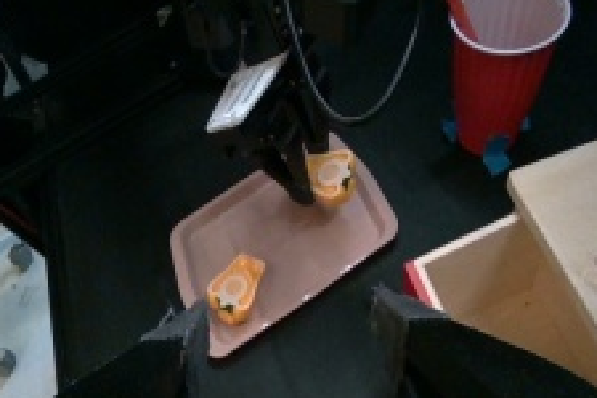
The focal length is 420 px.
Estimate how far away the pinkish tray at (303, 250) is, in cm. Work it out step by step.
Real size ≈ 14.2 cm
Edge pixels: (237, 183), (312, 296)
Apparent size = √((312 − 237)² + (296 − 183)²) = 136 px
Distance from the camera = focal length × real size / apparent size = 420 × 14.2 / 136 = 43.9 cm
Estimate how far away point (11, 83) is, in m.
0.631
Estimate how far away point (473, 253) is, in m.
0.291
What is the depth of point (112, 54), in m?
0.659
